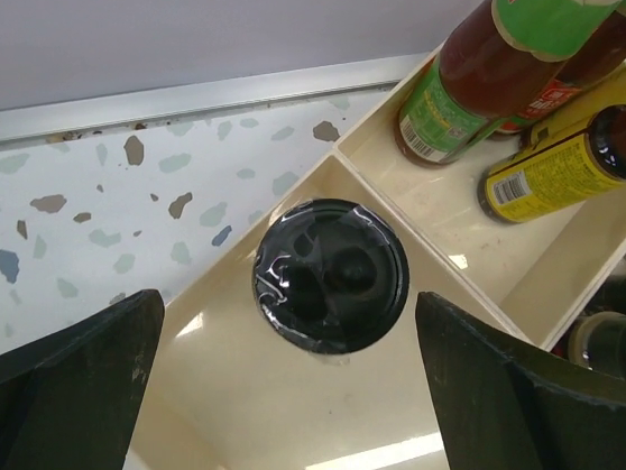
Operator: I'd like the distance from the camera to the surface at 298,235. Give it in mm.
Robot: 170 mm.
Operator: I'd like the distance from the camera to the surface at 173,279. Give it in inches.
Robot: 10.8 in.
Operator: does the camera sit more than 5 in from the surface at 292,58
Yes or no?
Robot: Yes.
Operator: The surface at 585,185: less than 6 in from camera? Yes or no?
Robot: No.
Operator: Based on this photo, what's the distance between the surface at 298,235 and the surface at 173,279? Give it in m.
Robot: 0.136 m.
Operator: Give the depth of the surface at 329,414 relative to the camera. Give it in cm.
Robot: 27.0 cm.
